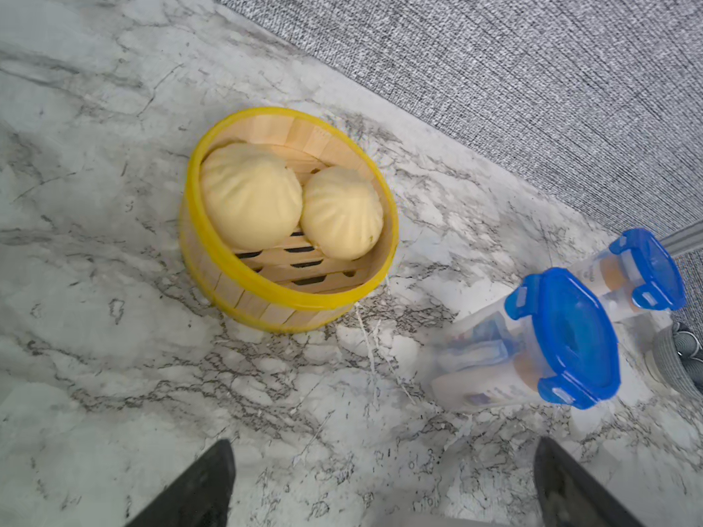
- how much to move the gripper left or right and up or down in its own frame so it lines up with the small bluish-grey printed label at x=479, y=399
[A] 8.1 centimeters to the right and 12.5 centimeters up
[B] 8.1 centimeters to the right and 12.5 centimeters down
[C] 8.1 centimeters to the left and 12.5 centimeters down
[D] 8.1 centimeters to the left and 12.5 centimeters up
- B
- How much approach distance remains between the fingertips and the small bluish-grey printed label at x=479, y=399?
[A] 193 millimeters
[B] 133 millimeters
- B
